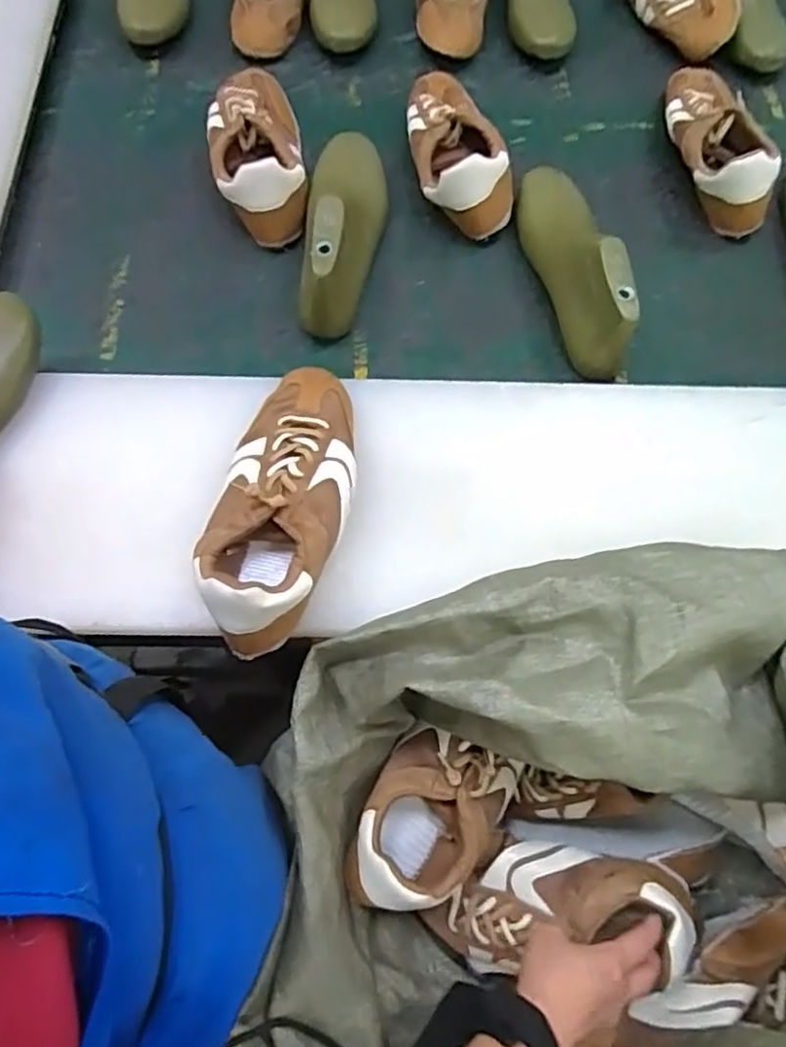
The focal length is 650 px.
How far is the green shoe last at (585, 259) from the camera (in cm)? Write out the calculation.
Opposite edges: (530, 169), (617, 378)
Real size across the view ~ 23.3 cm
Apparent size = sqrt((617 - 530)**2 + (378 - 169)**2) = 226 px
Distance from the camera = focal length * real size / apparent size = 650 * 23.3 / 226 = 67.0 cm
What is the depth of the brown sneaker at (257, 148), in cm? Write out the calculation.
Opposite edges: (242, 69), (278, 251)
Real size across the view ~ 20.8 cm
Apparent size = sqrt((278 - 242)**2 + (251 - 69)**2) = 186 px
Distance from the camera = focal length * real size / apparent size = 650 * 20.8 / 186 = 72.7 cm
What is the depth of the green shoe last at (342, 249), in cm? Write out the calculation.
Opposite edges: (356, 132), (332, 341)
Real size across the view ~ 22.3 cm
Apparent size = sqrt((356 - 332)**2 + (341 - 132)**2) = 210 px
Distance from the camera = focal length * real size / apparent size = 650 * 22.3 / 210 = 69.0 cm
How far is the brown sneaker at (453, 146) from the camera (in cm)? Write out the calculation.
Opposite edges: (433, 71), (482, 241)
Real size across the view ~ 20.6 cm
Apparent size = sqrt((482 - 433)**2 + (241 - 71)**2) = 177 px
Distance from the camera = focal length * real size / apparent size = 650 * 20.6 / 177 = 75.6 cm
